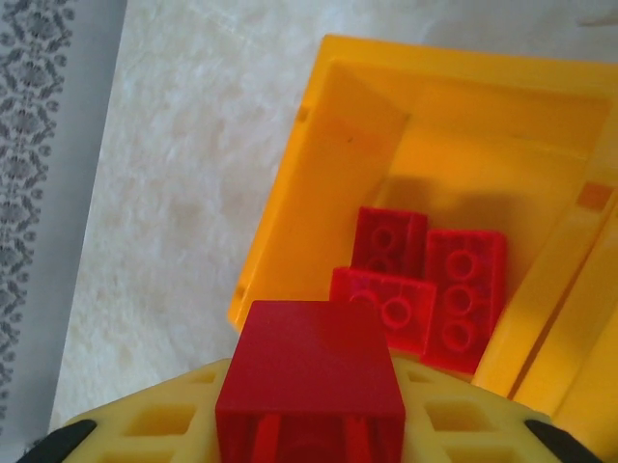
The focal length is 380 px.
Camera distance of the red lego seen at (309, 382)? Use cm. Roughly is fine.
Approximately 7cm.
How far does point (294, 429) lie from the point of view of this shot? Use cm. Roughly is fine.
Approximately 6cm.
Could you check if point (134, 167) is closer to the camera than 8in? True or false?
False.
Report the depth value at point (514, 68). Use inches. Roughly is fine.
Approximately 5in.
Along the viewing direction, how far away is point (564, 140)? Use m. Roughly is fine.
Approximately 0.15m.
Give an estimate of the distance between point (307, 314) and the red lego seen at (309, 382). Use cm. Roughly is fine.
Approximately 2cm.
